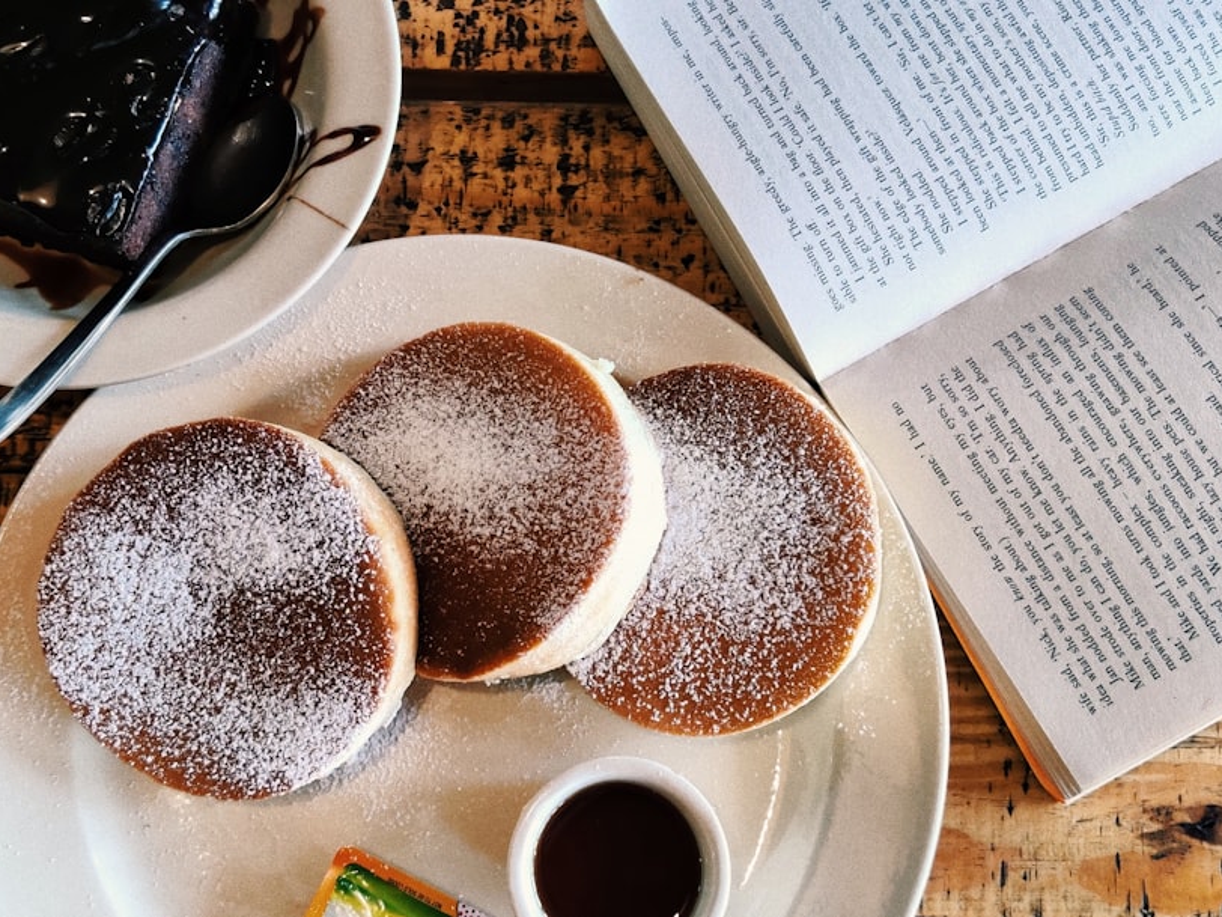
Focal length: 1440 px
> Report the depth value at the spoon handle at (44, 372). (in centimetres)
about 37.5 cm
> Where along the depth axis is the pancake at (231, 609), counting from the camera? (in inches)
about 14.7 in
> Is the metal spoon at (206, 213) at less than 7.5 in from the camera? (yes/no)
no
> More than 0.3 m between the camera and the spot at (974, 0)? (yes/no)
yes
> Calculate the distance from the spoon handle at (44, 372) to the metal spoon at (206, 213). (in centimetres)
about 6.3 cm
